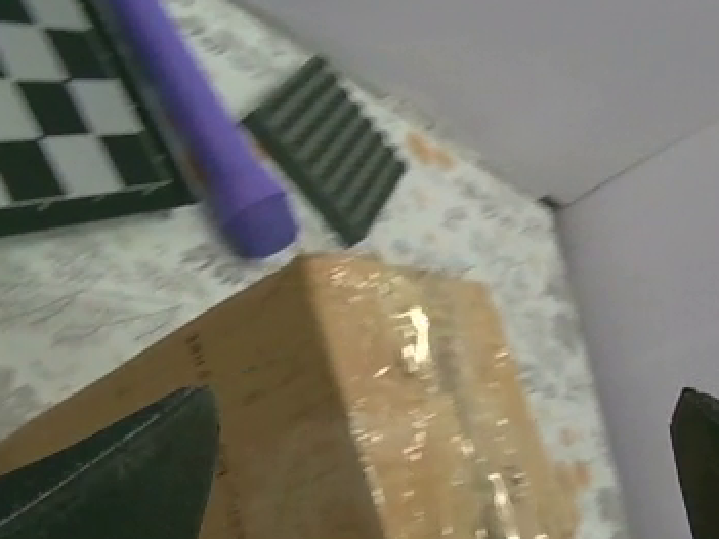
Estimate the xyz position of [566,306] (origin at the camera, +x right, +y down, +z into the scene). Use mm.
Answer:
(238, 42, 904)

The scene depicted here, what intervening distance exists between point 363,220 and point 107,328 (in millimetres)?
247

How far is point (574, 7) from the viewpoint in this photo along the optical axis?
75.9 cm

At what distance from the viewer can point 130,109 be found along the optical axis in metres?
0.516

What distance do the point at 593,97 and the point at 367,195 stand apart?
0.348 meters

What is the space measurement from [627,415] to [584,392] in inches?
2.78

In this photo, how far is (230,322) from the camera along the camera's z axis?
27.4cm

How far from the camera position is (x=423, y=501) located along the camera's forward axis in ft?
0.789

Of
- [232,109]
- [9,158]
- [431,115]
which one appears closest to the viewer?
[9,158]

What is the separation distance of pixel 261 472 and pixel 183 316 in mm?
257

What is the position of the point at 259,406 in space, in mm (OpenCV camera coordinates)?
(-31, 44, 260)

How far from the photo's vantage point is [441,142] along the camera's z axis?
33.63 inches

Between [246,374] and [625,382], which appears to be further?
[625,382]

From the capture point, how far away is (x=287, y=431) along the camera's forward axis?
0.251 metres

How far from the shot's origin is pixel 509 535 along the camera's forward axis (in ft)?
0.865

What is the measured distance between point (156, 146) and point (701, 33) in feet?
1.888

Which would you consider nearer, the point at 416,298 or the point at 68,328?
the point at 416,298

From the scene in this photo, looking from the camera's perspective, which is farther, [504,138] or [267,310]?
[504,138]

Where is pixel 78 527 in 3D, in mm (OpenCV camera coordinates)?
(-33, 31, 99)

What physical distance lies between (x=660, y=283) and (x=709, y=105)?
0.213m

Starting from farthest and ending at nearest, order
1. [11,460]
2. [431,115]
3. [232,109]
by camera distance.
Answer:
[431,115]
[232,109]
[11,460]

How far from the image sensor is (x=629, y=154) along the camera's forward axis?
0.963 meters

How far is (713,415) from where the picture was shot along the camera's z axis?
12.5 cm
